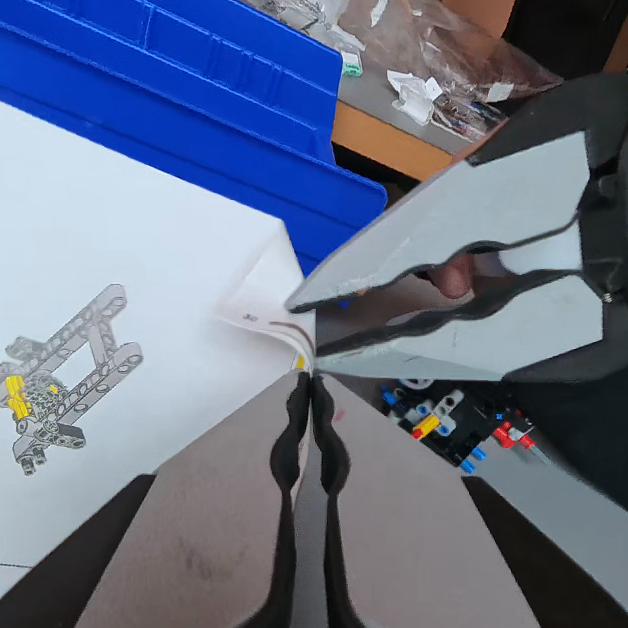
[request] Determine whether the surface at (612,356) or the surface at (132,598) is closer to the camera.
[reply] The surface at (132,598)
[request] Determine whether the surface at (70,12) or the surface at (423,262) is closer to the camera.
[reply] The surface at (423,262)
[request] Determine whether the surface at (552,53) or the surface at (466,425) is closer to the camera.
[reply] The surface at (466,425)
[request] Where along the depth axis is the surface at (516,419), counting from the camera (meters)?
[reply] 0.313 m
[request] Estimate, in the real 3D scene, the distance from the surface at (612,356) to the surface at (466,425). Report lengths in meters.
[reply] 0.111 m
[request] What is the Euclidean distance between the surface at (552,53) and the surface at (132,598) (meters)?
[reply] 1.219 m
